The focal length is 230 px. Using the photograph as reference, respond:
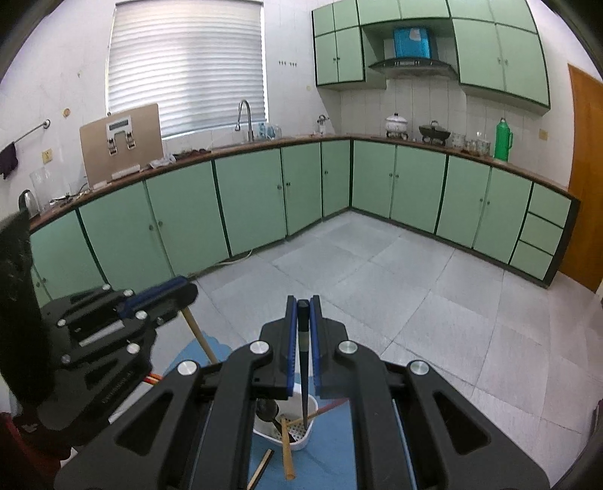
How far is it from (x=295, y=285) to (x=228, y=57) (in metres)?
1.943

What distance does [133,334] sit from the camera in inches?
3.83

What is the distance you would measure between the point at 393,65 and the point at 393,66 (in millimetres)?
11

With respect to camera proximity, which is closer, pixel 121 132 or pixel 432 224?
pixel 121 132

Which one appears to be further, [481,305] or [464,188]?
[464,188]

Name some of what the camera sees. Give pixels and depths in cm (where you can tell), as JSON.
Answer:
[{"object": "grey tiled floor", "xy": [415, 283], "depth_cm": 133.4}, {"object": "black chopstick", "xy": [303, 377]}, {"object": "blue mat", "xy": [328, 452]}]

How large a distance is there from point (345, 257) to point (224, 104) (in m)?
1.601

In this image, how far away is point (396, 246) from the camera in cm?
171.9

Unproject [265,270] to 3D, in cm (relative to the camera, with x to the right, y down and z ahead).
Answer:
(-25.2, 16.1, 153.0)

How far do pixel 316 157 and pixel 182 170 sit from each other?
1066 millimetres

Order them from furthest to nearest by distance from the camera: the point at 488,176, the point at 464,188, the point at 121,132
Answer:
the point at 464,188, the point at 488,176, the point at 121,132

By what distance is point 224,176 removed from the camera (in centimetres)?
132.7

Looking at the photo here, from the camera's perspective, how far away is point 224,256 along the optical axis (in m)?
1.547

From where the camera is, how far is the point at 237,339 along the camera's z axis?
103.3 centimetres

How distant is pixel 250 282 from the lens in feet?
4.661

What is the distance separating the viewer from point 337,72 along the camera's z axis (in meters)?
1.850

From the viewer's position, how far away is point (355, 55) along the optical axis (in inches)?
63.43

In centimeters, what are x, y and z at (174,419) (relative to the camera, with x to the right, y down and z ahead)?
(-3.5, 4.8, 4.3)
